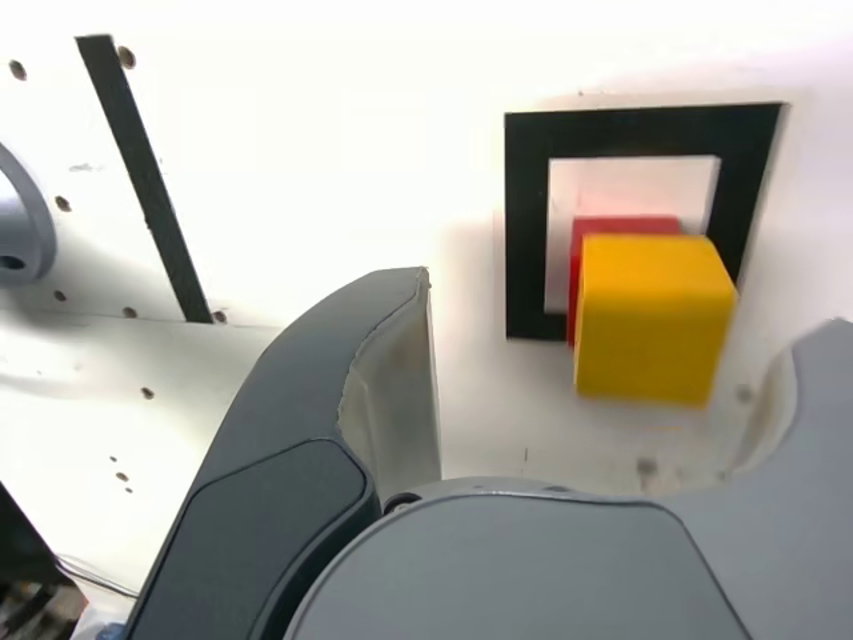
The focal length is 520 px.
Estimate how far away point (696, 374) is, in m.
0.154
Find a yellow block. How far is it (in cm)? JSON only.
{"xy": [656, 299], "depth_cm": 14.6}
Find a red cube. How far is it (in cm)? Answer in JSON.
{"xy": [653, 223], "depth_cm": 20.4}
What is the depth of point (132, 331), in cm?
32.4
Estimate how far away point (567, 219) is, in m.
0.218
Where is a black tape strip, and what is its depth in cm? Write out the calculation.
Location: (99, 54)
Opposite edges: (92, 36), (202, 321)
Apparent size = √((202 − 92)² + (321 − 36)²) = 305 px
Physical size ≈ 14.8 cm
Distance from the camera = focal length × physical size ÷ apparent size = 520 × 14.8 ÷ 305 = 25.2 cm
